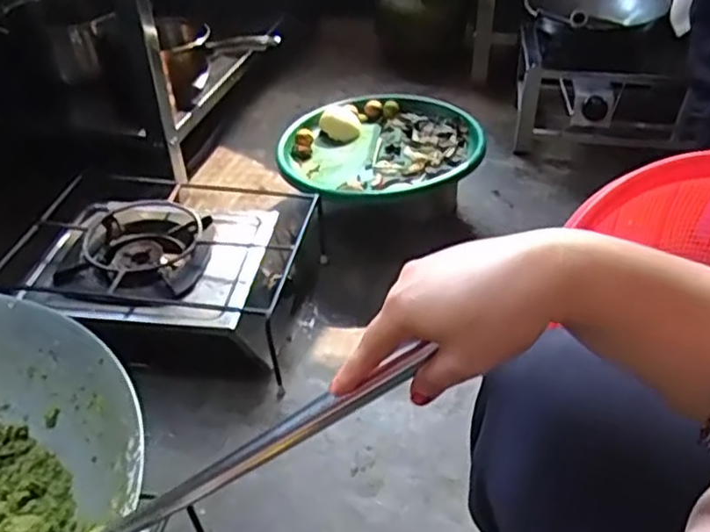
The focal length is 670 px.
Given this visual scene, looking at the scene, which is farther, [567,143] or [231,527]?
[567,143]

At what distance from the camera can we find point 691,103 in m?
1.163

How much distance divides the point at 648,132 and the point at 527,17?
0.360 m

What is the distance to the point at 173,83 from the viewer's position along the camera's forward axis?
1.372 m

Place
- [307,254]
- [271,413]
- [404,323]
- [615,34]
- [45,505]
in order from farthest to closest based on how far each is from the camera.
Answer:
[615,34]
[307,254]
[271,413]
[45,505]
[404,323]

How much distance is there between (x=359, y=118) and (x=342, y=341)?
0.523 m

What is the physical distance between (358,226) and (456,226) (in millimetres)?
203

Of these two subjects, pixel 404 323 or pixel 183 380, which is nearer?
pixel 404 323

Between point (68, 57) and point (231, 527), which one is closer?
point (231, 527)

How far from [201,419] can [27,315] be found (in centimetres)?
31.5

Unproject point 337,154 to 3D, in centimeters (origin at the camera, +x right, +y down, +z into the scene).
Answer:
(-3.2, -21.0, 127.3)

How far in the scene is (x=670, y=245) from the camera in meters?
0.862

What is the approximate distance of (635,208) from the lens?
0.811 m

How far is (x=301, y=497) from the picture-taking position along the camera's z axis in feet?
2.748

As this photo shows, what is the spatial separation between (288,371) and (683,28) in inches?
36.44

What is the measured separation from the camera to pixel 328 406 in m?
0.432

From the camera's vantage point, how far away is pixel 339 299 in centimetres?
119.2

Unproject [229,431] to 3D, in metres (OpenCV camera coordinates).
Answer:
(-0.173, 0.230, 0.944)

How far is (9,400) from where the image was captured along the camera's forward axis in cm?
72.4

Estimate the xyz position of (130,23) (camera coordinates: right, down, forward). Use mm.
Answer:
(-362, -394, 1114)

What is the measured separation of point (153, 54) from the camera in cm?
116.5

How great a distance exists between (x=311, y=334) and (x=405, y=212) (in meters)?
0.306

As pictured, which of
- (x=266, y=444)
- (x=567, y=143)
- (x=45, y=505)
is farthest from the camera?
(x=567, y=143)
